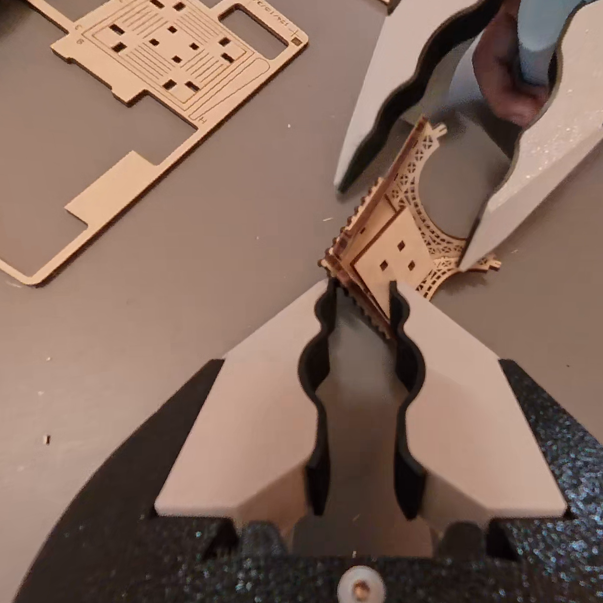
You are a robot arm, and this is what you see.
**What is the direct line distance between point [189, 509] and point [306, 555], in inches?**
3.5in.

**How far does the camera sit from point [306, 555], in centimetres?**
13.2cm.

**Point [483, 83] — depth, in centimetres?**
19.3cm.

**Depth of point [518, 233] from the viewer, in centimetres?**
19.1cm.

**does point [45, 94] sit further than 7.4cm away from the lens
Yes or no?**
Yes.

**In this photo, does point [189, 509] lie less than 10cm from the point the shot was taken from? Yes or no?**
Yes.

